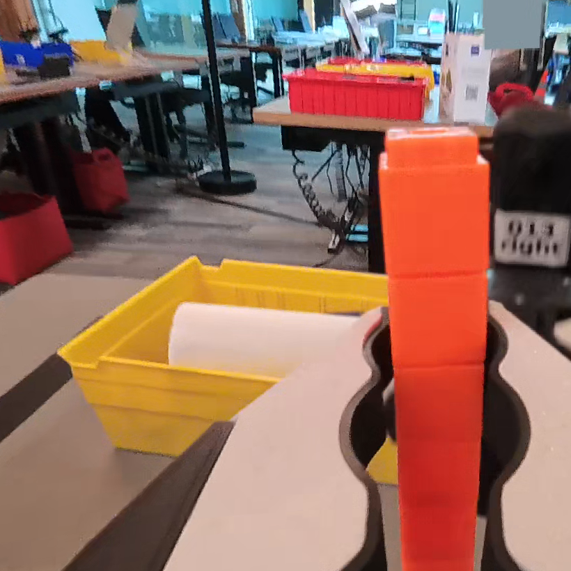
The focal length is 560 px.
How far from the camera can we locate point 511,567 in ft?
0.20

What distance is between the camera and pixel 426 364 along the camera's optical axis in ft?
0.38

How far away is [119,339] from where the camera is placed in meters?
0.55

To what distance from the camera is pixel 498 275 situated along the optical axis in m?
0.28

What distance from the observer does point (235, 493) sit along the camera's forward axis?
8.2 centimetres

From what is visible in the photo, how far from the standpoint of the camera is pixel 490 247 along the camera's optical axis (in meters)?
0.29

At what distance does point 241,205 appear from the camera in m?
3.82

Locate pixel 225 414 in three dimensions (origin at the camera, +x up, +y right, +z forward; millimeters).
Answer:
(-105, -41, 463)

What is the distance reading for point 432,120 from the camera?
1765 millimetres

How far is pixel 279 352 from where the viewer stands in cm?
45.5
